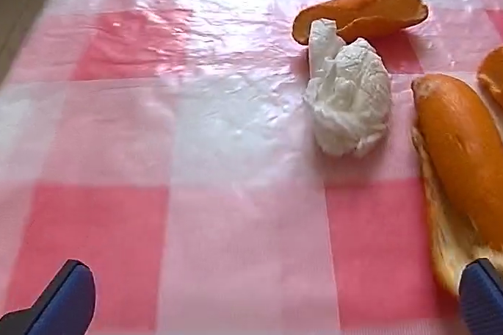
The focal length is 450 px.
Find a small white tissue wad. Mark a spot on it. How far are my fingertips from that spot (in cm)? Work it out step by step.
Where the fingertips would meet: at (272, 253), depth ≈ 13.1 cm
Small white tissue wad: at (349, 92), depth ≈ 16.9 cm
Forward = object depth − fingertip depth = 16.9 − 13.1 = 3.8 cm
Right of the fingertips ≈ 2.9 cm
Down from the fingertips ≈ -5.1 cm
Total distance = √(forward² + right² + down²) = √(3.8² + 2.9² + (-5.1)²) = 7.0 cm
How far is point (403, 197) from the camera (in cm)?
15.7
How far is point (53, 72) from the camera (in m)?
0.198
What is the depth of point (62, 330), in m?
0.088
